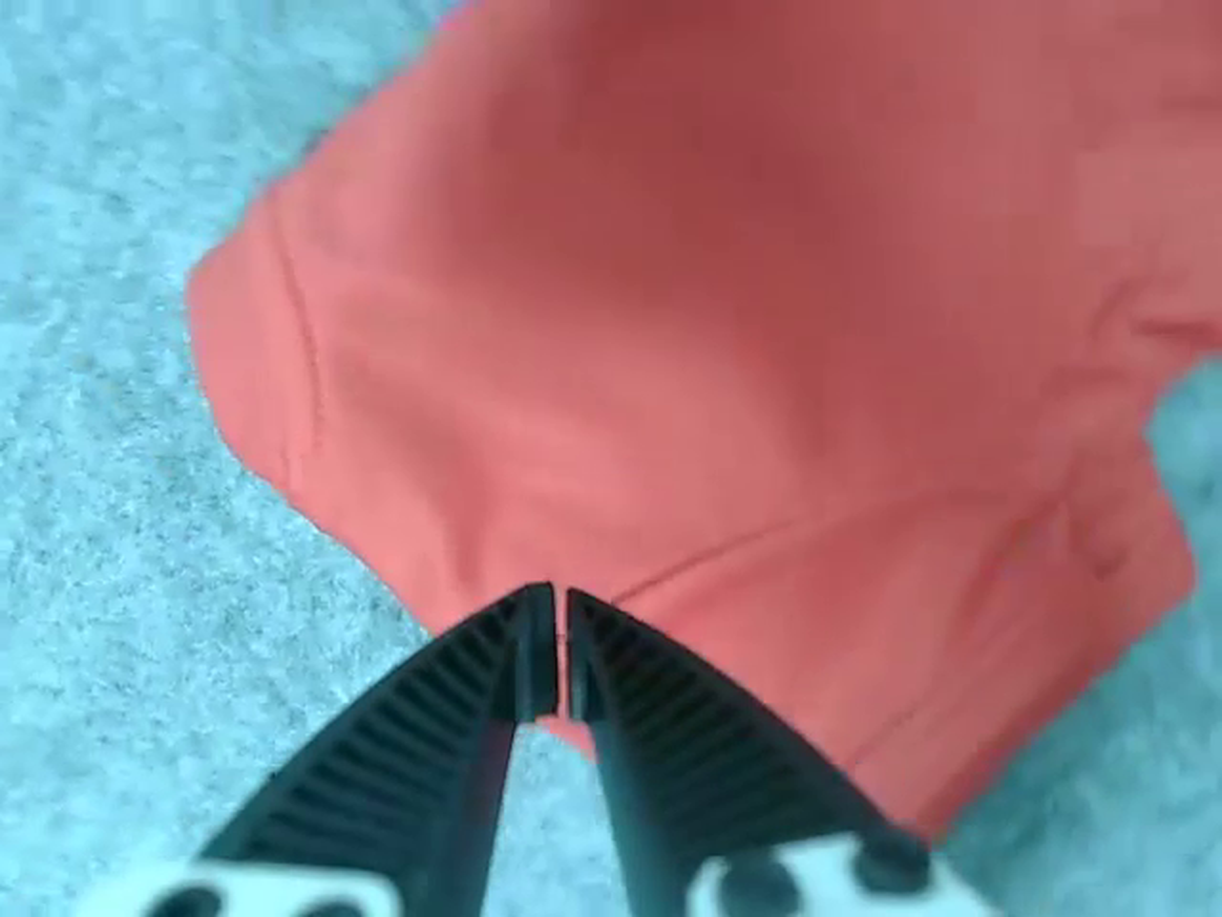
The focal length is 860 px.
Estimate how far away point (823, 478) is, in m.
0.182
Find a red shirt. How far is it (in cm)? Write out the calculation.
Position in the image: (726, 365)
Edges: (218, 419), (1148, 419)
Size in pixels = 1148 − 218 = 930 px
Real size ≈ 21.0 cm
Depth = focal length × real size / size in pixels = 860 × 21.0 / 930 = 19.4 cm
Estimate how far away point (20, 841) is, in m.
0.243
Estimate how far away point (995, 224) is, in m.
0.173
